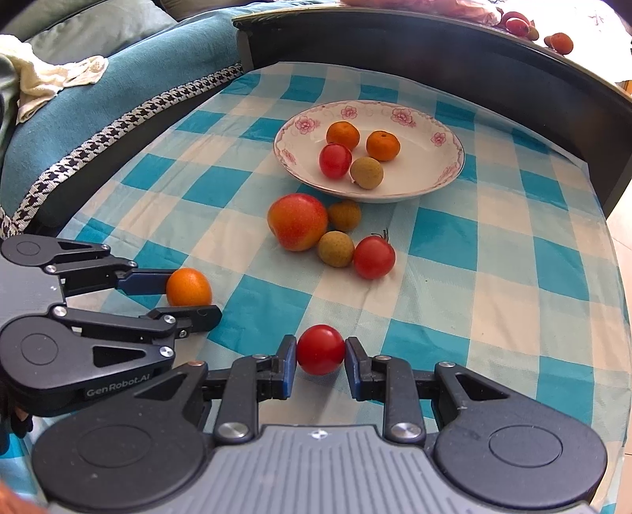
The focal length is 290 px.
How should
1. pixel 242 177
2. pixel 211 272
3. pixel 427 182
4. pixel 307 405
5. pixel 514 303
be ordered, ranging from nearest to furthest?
pixel 307 405 → pixel 514 303 → pixel 211 272 → pixel 427 182 → pixel 242 177

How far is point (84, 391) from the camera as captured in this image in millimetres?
79

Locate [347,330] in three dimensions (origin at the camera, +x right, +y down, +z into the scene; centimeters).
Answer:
(1.9, 3.6, 18.7)

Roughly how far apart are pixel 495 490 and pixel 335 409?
13.1 centimetres

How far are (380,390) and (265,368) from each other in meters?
0.042

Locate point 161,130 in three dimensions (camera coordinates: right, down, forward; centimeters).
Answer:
(-23.1, -21.3, 35.2)

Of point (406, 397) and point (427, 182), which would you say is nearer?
point (406, 397)

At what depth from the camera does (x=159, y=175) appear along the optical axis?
0.297m

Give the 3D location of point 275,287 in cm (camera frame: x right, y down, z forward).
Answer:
(-3.1, 0.9, 21.0)

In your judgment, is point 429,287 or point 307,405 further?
point 429,287

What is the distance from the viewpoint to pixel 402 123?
300 mm

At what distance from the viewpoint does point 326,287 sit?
0.681ft

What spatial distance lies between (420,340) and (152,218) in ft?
0.872

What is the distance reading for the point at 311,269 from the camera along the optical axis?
0.217 metres

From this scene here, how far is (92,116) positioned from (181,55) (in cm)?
17.6

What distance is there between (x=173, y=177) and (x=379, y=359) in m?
0.301

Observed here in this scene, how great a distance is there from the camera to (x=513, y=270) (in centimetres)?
19.8

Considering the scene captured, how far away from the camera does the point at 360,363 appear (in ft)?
0.349

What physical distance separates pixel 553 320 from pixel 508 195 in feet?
0.456

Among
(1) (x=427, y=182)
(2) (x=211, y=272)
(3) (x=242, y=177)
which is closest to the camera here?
(2) (x=211, y=272)

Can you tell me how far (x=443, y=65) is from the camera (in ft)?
0.936

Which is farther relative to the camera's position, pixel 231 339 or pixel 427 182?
pixel 427 182

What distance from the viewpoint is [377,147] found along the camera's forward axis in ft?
0.863
